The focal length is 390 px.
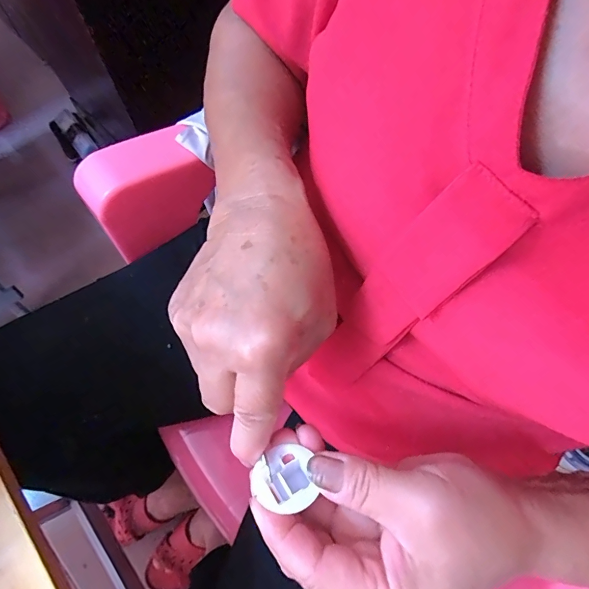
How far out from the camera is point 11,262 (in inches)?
34.58

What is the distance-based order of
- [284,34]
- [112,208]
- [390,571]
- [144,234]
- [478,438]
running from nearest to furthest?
[390,571] < [478,438] < [284,34] < [112,208] < [144,234]

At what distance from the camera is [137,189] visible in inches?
13.28

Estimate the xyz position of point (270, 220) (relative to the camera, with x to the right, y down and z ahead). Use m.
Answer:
(-0.011, -0.034, 0.182)

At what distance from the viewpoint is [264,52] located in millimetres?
261

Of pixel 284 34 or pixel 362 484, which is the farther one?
pixel 284 34

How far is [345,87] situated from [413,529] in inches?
8.43

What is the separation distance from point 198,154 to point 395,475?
30.1 centimetres

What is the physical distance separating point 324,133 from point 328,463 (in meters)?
0.175

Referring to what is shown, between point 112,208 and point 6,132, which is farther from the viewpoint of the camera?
point 6,132

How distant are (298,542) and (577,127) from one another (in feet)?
0.650

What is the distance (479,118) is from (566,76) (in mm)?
30

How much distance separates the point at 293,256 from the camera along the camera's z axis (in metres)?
0.174

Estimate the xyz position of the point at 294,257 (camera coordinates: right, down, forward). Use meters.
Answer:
(0.000, -0.016, 0.174)

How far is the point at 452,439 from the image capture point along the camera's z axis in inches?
9.23

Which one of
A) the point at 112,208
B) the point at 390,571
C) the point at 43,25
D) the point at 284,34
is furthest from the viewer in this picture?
the point at 43,25

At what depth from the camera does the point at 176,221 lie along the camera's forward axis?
39.5 cm

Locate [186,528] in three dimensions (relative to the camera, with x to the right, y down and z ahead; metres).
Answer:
(-0.164, 0.355, 0.593)

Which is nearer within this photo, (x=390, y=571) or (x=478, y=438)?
(x=390, y=571)

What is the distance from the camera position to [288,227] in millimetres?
180

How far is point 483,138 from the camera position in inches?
6.09

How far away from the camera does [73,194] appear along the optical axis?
102.0 centimetres

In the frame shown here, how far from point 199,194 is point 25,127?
0.906 meters
